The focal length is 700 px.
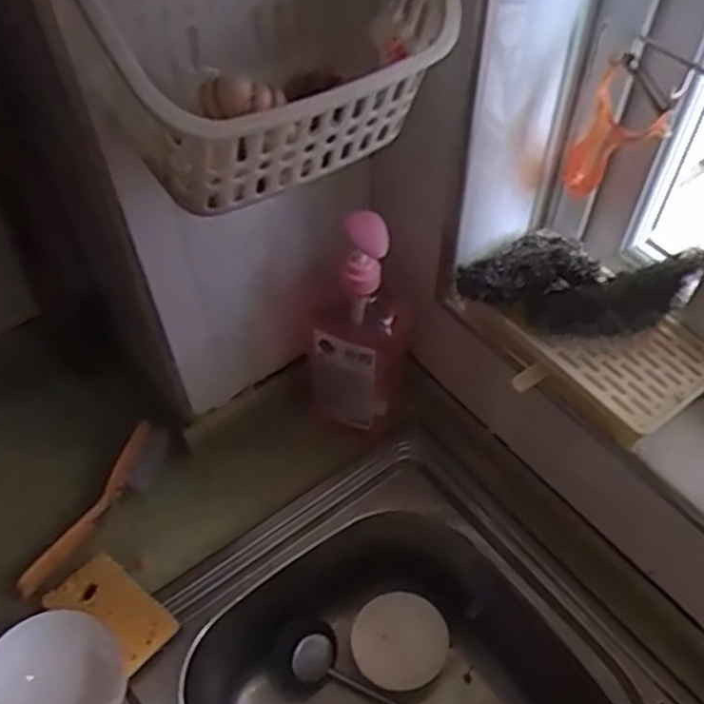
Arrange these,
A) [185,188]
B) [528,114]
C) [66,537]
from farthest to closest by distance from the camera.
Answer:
[66,537], [528,114], [185,188]

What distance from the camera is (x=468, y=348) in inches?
28.06

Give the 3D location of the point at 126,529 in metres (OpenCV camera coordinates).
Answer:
(-0.227, 0.182, 0.712)

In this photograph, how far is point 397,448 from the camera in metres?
0.771

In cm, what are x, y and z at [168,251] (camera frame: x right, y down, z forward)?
(-14.5, -7.7, 60.0)

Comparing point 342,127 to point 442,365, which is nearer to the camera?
point 342,127

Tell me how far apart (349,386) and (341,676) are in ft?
1.206

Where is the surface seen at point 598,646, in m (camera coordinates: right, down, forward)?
(0.255, 0.303, 0.669)

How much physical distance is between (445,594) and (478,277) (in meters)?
0.416

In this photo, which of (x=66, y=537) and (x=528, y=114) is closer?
(x=528, y=114)

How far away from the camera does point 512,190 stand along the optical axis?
651 mm

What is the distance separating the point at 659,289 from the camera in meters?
0.592

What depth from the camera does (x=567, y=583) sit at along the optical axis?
69.9cm

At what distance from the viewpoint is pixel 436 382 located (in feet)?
2.436

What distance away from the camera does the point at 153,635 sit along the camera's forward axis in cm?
63.7

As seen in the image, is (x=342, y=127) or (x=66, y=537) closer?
(x=342, y=127)

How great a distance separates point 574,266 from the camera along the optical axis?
59.5 cm

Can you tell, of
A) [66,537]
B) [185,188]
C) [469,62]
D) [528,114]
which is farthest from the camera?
[66,537]

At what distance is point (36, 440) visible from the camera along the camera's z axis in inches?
32.83

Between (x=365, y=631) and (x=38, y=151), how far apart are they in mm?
595

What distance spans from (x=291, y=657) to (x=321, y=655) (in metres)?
0.035

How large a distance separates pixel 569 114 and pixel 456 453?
34.6 centimetres

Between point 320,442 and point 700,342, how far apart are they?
0.397 meters
